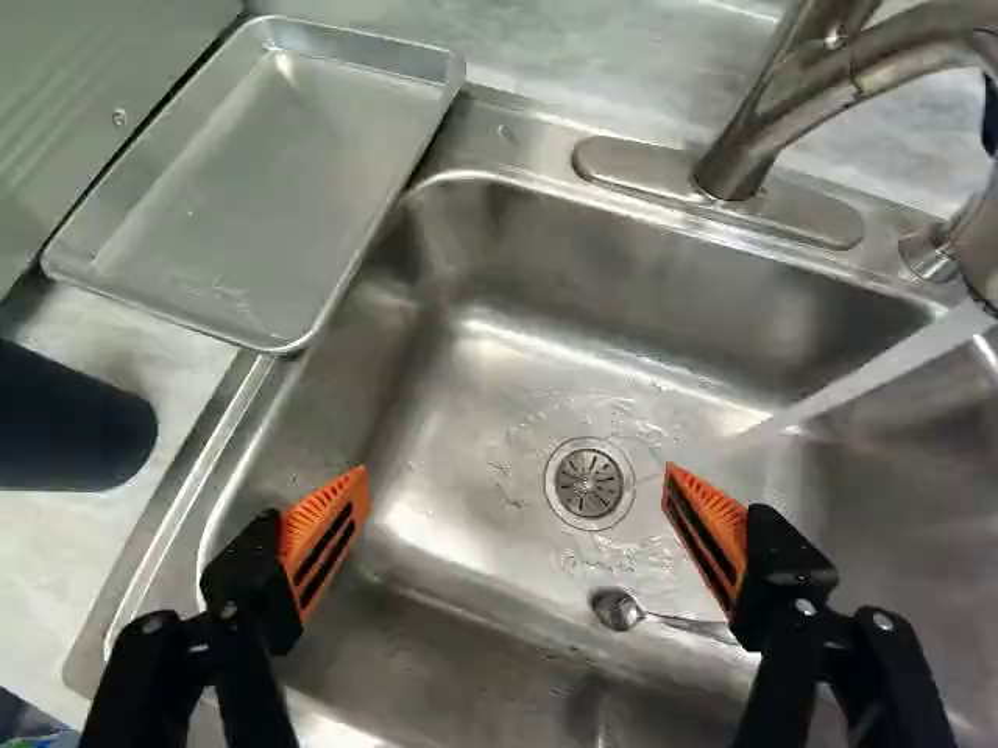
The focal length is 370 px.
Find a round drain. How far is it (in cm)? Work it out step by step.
Location: (587, 476)
Endpoints: (590, 438), (590, 529)
Apparent span = 529 − 438 = 91 px
Actual span ≈ 11.0 cm
Depth = focal length × actual span ÷ apparent span = 370 × 11.0 ÷ 91 = 44.7 cm
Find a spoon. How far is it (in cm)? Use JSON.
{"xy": [615, 606], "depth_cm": 42.7}
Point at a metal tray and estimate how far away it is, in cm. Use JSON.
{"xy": [230, 225], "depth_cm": 30.7}
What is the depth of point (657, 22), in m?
0.299
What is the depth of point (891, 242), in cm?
32.5
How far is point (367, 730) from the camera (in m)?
0.215
